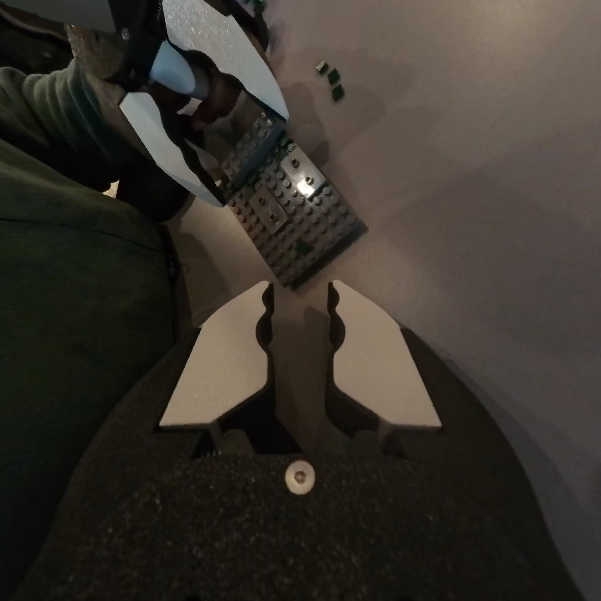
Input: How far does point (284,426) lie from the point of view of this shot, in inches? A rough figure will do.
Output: 6 inches
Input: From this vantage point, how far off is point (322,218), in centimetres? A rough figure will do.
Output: 15 centimetres
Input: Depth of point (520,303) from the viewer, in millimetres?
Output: 107 millimetres
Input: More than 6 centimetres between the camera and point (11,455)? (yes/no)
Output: yes
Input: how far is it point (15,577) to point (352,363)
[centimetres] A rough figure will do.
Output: 21 centimetres
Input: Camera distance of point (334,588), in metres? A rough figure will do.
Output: 0.04 metres
